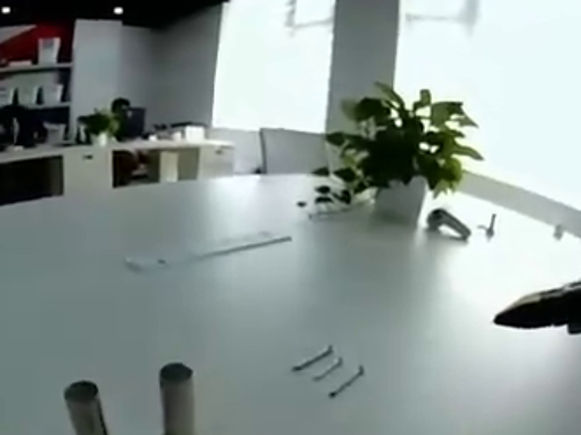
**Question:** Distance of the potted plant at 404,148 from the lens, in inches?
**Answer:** Maybe 35.5 in.

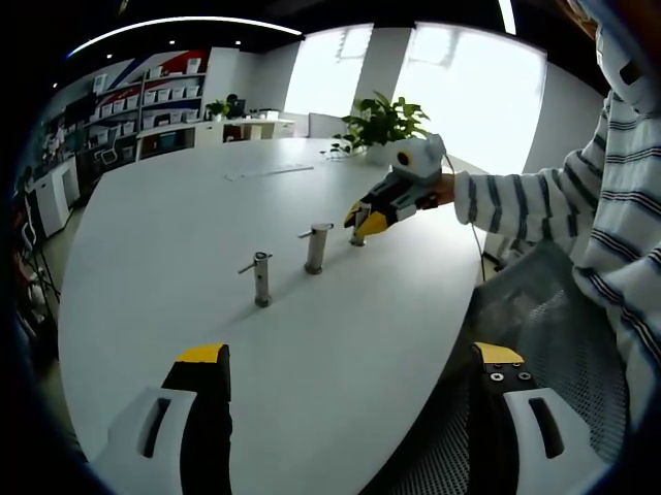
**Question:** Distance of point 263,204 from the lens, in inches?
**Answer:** Maybe 15.9 in.

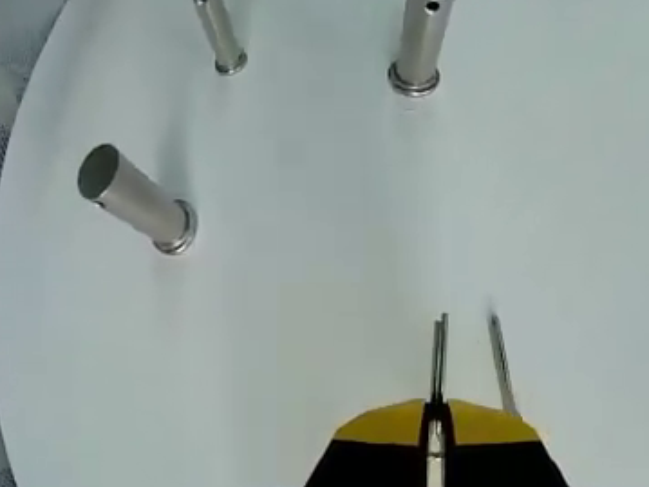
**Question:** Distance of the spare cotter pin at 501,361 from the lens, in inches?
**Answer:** Maybe 5.7 in.

